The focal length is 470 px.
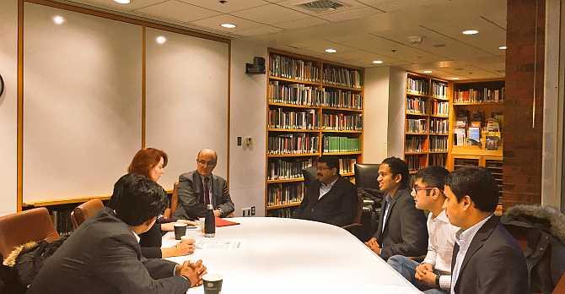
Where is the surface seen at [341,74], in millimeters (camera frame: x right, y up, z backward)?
(955, 1174, -7711)

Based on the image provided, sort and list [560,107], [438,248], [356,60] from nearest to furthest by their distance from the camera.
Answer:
1. [438,248]
2. [560,107]
3. [356,60]

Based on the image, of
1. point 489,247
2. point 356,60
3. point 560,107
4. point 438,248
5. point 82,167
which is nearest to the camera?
point 489,247

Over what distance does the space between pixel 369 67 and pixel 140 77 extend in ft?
14.4

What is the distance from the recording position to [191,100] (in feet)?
17.6

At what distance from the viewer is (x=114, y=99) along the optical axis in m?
4.68

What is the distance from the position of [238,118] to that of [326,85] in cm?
200

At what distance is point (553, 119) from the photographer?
3.69 m

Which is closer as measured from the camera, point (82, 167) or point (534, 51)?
point (534, 51)

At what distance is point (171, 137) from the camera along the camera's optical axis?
5.19m

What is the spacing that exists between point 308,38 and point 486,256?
4227 millimetres

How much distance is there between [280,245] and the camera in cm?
281

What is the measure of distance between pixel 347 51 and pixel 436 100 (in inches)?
140

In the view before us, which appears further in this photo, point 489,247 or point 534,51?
point 534,51

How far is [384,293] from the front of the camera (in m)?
1.99

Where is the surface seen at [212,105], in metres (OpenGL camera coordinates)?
(-0.82, 0.49, -5.61)

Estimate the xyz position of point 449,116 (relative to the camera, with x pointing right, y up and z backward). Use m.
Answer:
(3.50, 0.64, -9.89)

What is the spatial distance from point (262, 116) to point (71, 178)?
2.62 m

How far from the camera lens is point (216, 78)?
5.63 m

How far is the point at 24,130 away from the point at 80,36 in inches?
39.3

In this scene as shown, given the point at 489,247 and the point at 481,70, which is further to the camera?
the point at 481,70

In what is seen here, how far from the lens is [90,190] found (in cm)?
455

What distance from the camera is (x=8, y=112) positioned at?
395 cm
